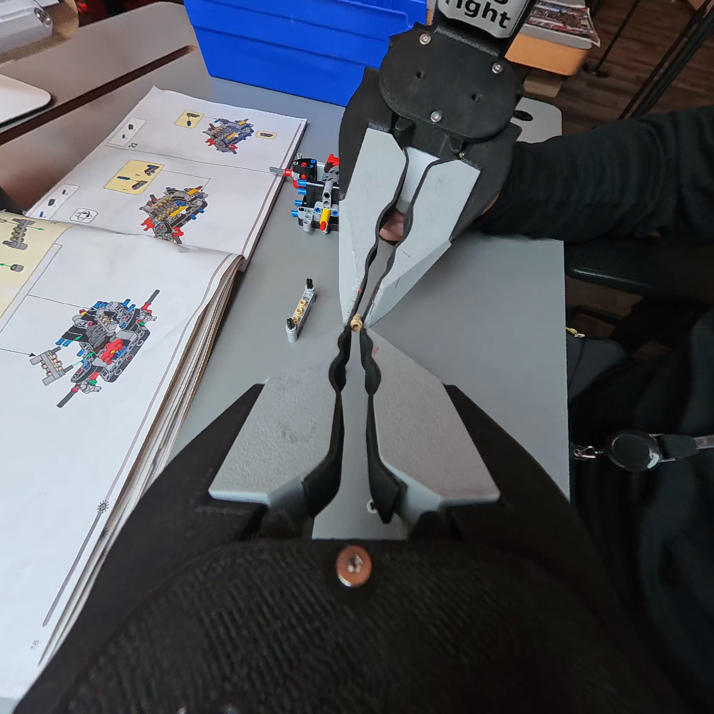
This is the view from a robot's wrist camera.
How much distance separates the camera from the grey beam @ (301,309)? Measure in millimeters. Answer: About 225 millimeters
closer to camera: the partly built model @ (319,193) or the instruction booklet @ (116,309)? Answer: The instruction booklet
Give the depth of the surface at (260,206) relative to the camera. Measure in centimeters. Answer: About 29.2 centimeters
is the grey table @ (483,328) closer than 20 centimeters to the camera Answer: No
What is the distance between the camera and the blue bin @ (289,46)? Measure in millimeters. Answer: About 378 millimeters
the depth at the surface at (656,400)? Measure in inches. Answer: About 9.9 inches
